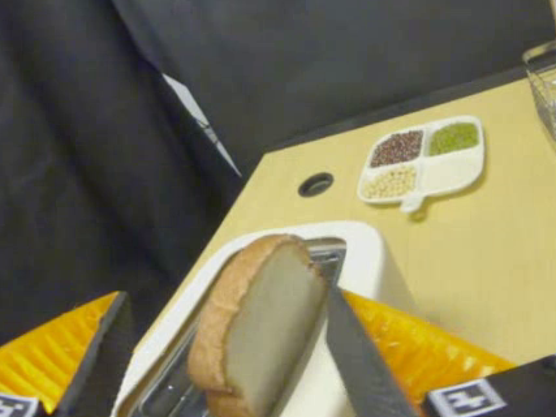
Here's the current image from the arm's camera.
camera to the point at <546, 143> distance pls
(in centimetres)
43.5 cm
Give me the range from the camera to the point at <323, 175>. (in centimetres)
65.1 cm
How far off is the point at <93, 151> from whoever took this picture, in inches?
28.1 in
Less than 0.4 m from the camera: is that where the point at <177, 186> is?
No
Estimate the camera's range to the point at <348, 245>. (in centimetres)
22.9 cm
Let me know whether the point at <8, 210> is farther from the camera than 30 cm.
Yes
